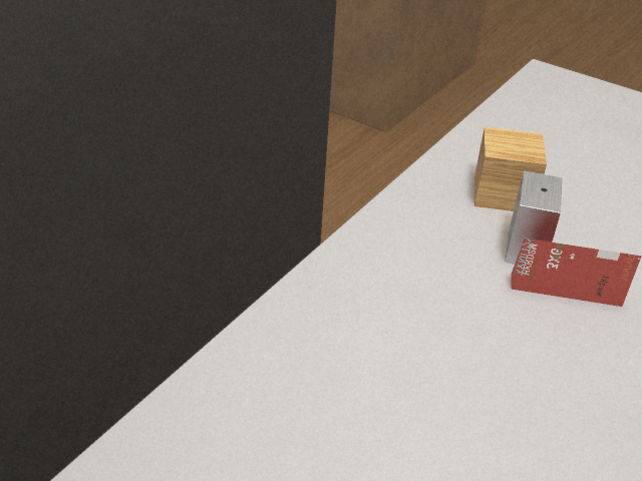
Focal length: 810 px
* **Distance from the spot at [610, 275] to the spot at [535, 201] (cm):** 9
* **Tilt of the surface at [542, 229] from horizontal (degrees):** 90
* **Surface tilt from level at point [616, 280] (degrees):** 90
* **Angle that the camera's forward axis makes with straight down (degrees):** 52
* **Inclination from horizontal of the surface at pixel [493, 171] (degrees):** 90
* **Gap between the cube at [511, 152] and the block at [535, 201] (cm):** 3
